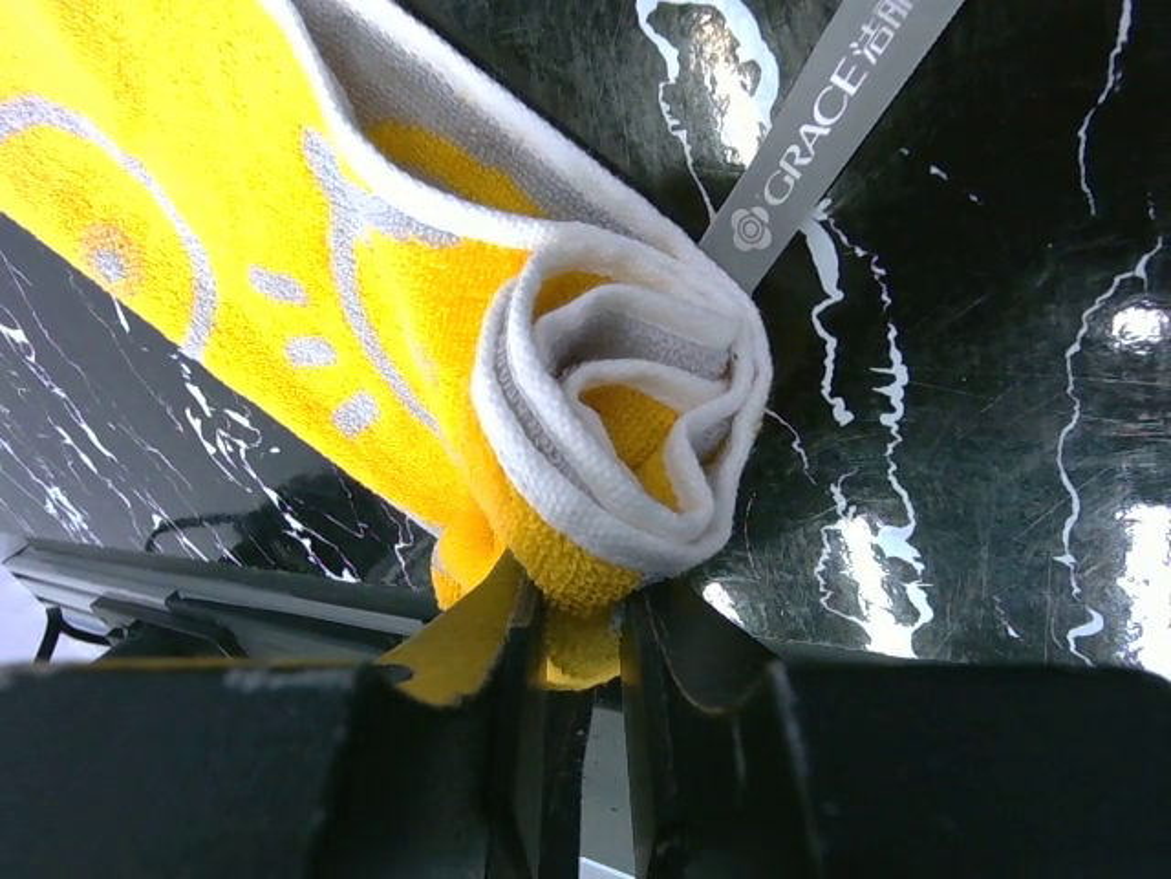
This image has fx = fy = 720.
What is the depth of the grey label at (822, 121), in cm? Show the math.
True size: about 1.2 cm
Endpoints: (789, 97), (858, 147)
Apparent size = sqrt((858 - 789)^2 + (147 - 97)^2) = 85 px
Depth = focal length * true size / apparent size = 720 * 1.2 / 85 = 10.2 cm
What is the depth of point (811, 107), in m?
0.103
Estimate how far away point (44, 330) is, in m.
0.289
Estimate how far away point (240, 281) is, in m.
0.184
